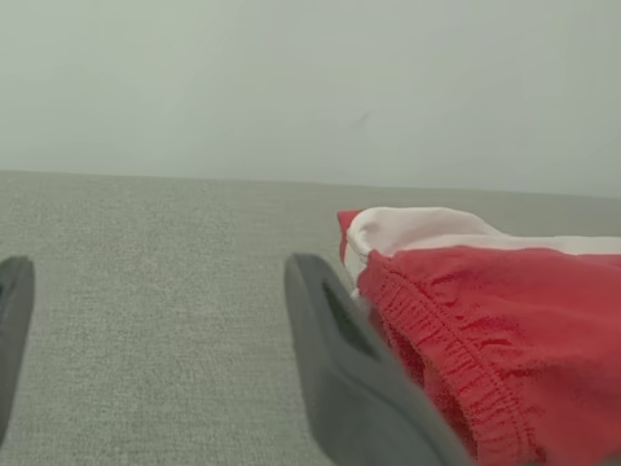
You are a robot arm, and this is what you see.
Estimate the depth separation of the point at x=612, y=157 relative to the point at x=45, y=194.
Around 36.4 cm
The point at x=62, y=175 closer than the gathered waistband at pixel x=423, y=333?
Nope
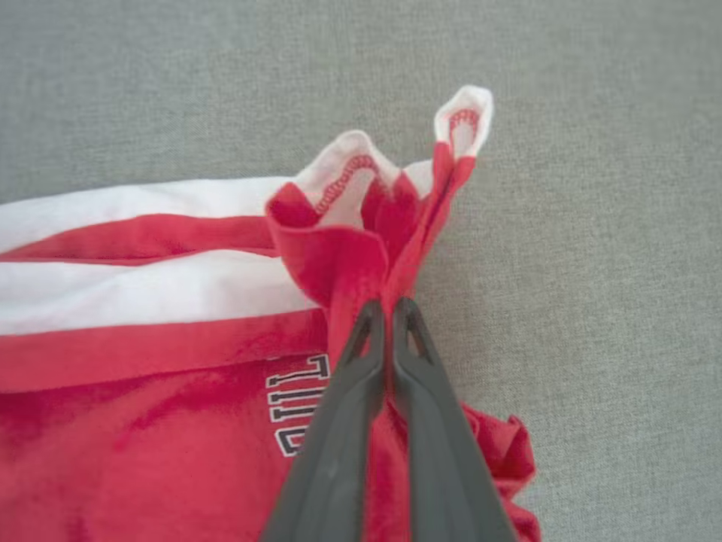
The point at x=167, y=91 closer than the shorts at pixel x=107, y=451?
Nope
